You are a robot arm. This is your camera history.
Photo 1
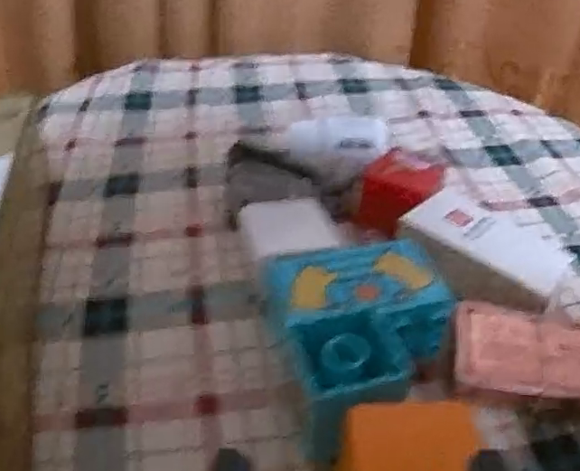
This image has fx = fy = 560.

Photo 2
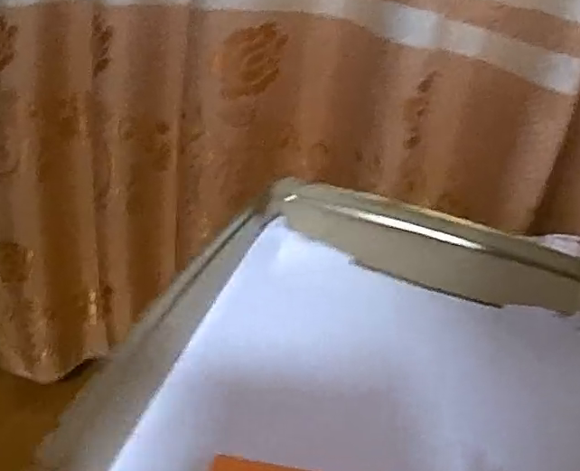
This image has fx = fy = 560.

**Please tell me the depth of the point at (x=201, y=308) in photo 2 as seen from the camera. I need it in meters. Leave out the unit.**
0.247

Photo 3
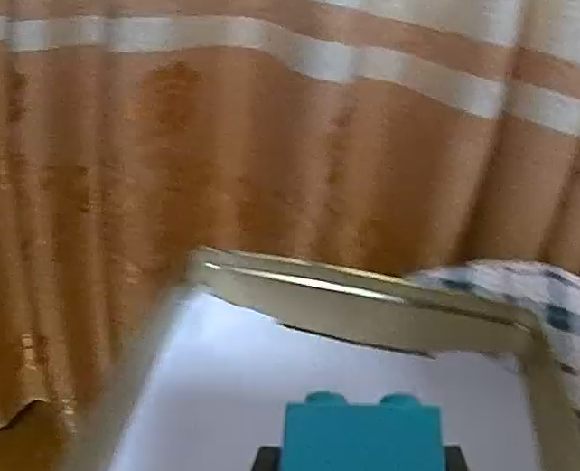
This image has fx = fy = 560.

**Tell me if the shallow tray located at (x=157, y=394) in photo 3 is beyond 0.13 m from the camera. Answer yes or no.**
Yes

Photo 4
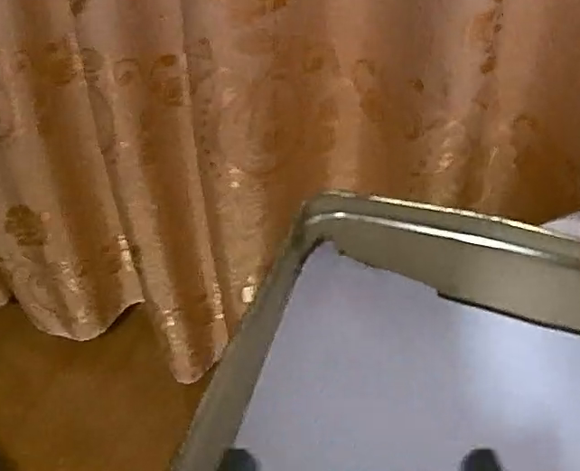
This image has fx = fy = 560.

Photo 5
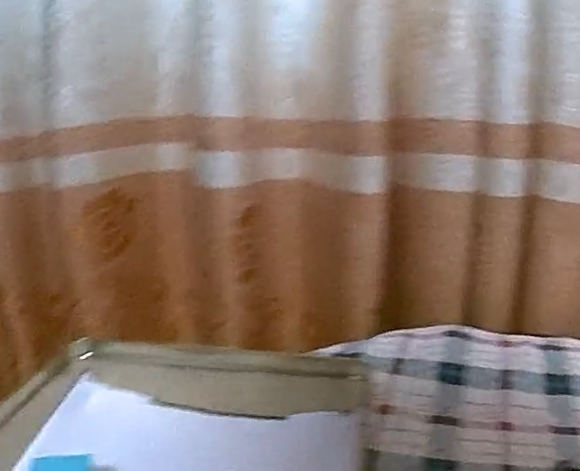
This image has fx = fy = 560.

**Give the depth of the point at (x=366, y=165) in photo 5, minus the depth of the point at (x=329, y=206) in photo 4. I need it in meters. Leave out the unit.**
0.298

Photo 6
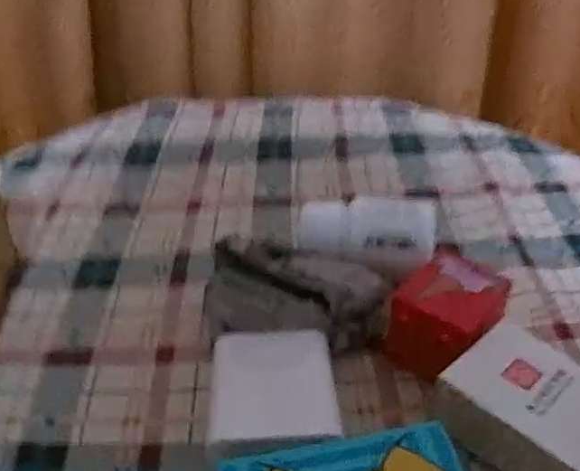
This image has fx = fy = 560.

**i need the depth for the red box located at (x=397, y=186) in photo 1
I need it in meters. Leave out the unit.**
0.263

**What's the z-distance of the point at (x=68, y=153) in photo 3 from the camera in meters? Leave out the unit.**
0.602

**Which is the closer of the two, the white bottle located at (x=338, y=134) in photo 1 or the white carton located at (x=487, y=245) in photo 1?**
white carton

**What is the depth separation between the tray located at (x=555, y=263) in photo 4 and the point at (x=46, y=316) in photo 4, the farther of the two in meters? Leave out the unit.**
0.698

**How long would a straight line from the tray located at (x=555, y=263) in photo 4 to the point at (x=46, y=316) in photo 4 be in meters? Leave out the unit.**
0.878

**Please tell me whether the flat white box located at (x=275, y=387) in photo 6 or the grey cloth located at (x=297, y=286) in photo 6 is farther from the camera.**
grey cloth

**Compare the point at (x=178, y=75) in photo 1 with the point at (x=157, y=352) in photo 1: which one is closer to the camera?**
point at (x=157, y=352) in photo 1

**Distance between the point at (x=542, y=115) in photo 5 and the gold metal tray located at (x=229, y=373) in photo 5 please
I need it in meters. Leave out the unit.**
0.334

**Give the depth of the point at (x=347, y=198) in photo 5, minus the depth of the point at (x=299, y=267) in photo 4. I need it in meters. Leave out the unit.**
0.310

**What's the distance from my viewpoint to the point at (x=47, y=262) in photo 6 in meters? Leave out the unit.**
0.257

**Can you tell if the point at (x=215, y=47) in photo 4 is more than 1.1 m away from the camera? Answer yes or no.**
No

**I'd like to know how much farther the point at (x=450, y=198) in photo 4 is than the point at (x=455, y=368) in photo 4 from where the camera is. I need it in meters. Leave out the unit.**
0.235

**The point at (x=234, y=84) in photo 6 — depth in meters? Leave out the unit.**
0.439

